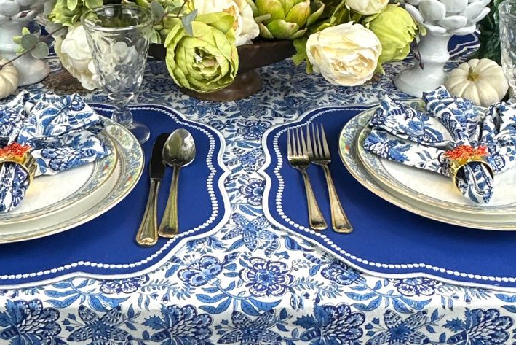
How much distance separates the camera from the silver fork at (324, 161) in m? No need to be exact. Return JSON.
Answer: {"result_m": 1.4}
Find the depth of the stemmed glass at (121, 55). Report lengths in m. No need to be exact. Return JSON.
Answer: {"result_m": 1.3}
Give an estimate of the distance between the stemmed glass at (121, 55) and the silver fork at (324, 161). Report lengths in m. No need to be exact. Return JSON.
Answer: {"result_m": 0.3}
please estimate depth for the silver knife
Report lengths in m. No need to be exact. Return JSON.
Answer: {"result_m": 1.3}
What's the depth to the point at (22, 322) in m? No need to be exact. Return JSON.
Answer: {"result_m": 1.1}
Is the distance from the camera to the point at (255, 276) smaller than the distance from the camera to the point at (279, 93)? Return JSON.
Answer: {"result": true}
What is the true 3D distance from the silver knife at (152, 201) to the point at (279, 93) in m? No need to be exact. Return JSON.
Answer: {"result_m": 0.4}
